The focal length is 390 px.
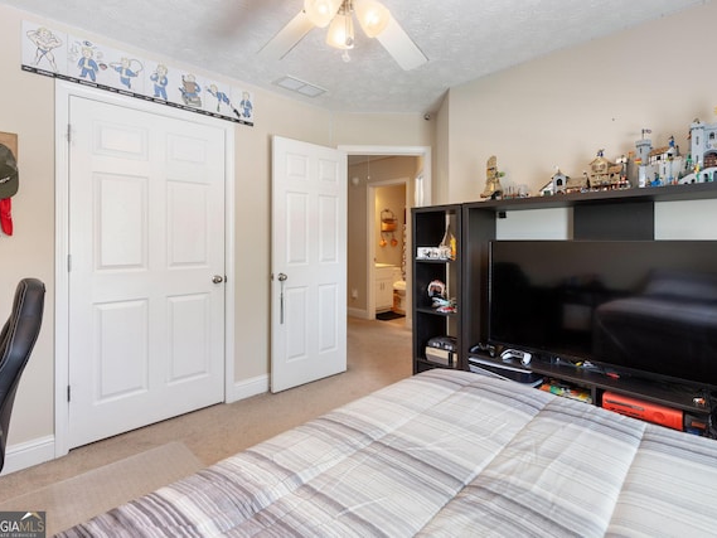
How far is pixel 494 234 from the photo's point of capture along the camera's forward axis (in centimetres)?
273

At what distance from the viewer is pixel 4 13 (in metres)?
2.05

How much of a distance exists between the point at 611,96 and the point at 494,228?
1027 mm

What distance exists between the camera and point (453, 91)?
3.01 meters

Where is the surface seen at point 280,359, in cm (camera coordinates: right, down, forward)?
(-63, 74, 315)

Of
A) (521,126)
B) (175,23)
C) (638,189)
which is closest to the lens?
(638,189)

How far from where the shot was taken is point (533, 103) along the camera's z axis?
8.48 feet

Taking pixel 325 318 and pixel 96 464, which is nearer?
pixel 96 464

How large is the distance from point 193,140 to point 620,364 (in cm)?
296

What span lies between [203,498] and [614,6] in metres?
2.75

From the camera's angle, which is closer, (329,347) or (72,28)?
(72,28)

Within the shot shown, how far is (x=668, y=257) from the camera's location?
183 cm

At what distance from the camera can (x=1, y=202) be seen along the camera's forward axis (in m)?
2.03

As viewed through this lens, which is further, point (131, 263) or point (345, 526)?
point (131, 263)

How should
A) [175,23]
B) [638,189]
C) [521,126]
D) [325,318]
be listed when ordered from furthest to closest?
1. [325,318]
2. [521,126]
3. [175,23]
4. [638,189]

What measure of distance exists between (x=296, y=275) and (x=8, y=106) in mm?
1971

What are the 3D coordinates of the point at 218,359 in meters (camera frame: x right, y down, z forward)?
(-1.04, 0.68, 2.92)

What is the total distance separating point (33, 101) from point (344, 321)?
2603 mm

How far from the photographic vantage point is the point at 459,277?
2525mm

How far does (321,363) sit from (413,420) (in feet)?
7.71

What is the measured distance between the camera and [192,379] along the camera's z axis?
2.79 meters

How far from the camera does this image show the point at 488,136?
2833mm

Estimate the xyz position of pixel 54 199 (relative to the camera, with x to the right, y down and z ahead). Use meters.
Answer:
(-1.69, -0.39, 2.20)
